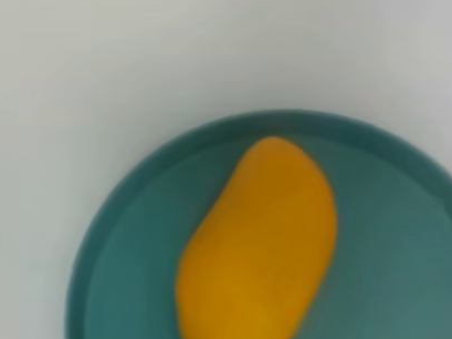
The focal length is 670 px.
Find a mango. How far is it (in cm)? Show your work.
Location: (255, 262)
Opposite edges: (199, 226), (312, 298)
Size in the image = √((312 - 199)² + (298 - 226)²) = 134 px
Actual size ≈ 6.2 cm
Distance = focal length · actual size / size in the image = 670 · 6.2 / 134 = 31.0 cm
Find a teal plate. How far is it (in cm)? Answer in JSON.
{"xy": [405, 250], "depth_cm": 35.2}
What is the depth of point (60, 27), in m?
0.393
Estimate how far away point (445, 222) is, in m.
0.355
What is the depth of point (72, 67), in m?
0.388
